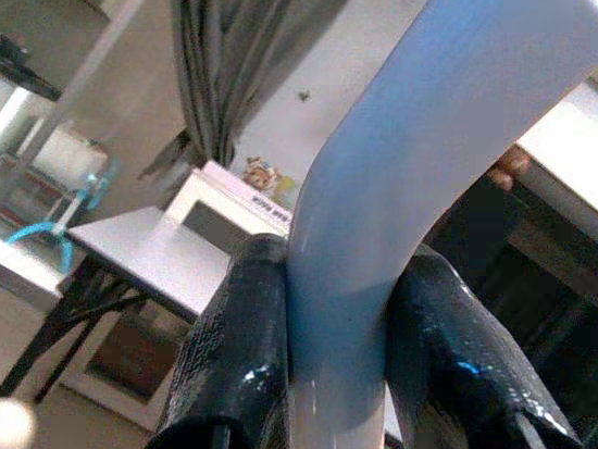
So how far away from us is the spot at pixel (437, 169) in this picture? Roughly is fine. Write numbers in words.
Six centimetres.

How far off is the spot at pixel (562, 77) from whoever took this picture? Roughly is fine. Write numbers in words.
Six centimetres.

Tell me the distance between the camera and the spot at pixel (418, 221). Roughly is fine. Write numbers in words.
Seven centimetres.

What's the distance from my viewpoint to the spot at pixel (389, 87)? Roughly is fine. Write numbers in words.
Six centimetres.

